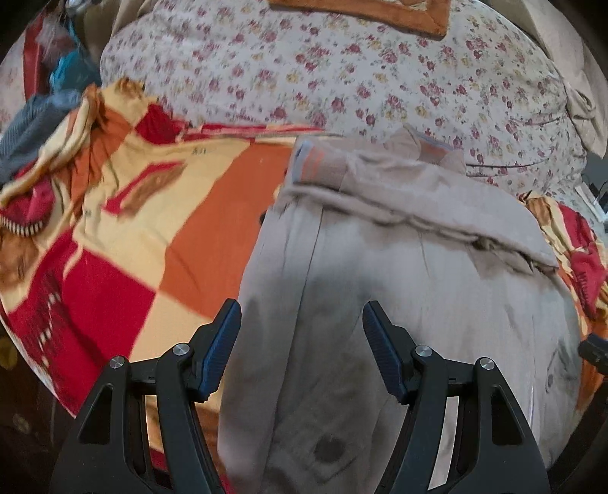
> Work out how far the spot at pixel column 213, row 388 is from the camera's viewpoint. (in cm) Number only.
6.9
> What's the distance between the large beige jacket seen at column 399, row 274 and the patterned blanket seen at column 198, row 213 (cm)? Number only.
20.2
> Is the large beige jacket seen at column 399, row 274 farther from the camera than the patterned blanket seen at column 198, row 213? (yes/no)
No.
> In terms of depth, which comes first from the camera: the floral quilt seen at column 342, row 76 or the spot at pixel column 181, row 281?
spot at pixel column 181, row 281
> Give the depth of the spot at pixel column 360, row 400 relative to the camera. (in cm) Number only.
11.7
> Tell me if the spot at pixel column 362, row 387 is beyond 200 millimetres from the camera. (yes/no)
No.
